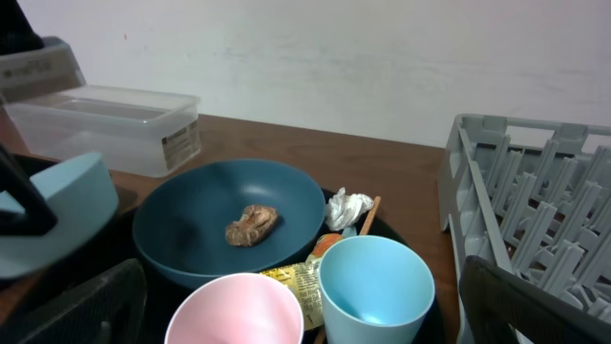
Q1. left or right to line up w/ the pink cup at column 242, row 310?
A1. Left

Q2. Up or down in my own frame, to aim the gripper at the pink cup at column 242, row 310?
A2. Down

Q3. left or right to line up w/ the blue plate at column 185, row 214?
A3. Left

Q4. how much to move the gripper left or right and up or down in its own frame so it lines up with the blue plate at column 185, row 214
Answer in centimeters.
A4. Left by 14.4 cm, then down by 13.4 cm

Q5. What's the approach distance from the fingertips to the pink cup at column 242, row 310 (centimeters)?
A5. 8.1 cm

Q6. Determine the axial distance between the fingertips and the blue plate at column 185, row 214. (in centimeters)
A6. 24.8 cm

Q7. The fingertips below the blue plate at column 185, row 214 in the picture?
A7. Yes

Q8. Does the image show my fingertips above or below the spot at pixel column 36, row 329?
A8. Above

